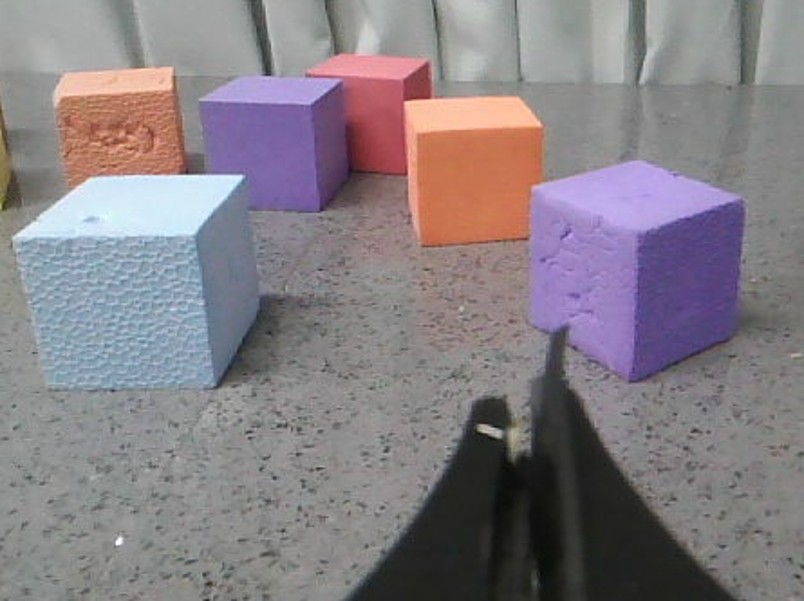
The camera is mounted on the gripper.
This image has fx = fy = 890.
How close are the fingertips to the purple cube, distance-wise? 19.1 centimetres
